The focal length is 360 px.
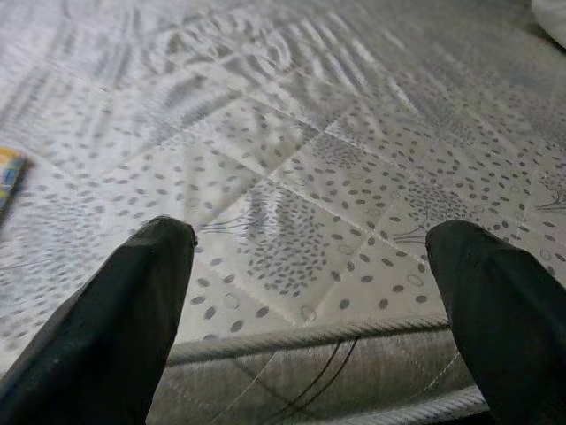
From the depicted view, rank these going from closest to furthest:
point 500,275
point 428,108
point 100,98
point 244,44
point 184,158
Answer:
point 500,275 → point 184,158 → point 100,98 → point 428,108 → point 244,44

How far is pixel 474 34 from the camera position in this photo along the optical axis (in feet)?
2.235

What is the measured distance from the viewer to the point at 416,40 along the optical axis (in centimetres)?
60.3

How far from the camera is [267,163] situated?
0.321 m

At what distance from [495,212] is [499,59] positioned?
1.371 feet

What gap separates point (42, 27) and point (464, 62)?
0.595 meters

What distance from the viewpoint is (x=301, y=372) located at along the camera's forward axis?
0.687 ft

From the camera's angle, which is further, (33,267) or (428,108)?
(428,108)

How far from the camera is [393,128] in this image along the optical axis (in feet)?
1.280

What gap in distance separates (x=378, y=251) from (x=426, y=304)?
4.9 cm

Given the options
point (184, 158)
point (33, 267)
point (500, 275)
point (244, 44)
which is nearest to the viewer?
point (500, 275)

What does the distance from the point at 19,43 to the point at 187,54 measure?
185 mm

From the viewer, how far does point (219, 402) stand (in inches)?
7.92

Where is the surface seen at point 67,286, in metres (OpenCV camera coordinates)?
(-0.131, 0.046, 0.216)

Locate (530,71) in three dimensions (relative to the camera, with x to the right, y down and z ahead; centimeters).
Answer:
(39.7, -22.4, 58.5)

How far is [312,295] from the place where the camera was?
0.234m

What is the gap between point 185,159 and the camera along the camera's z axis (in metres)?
0.309

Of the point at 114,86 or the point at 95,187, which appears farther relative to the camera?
the point at 114,86

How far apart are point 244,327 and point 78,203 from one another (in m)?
0.154

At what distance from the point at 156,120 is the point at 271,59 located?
198 millimetres

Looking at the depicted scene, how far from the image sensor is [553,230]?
31.1 cm

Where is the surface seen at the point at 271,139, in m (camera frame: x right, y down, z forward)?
(-0.012, -0.067, 0.346)

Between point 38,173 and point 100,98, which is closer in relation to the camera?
point 38,173
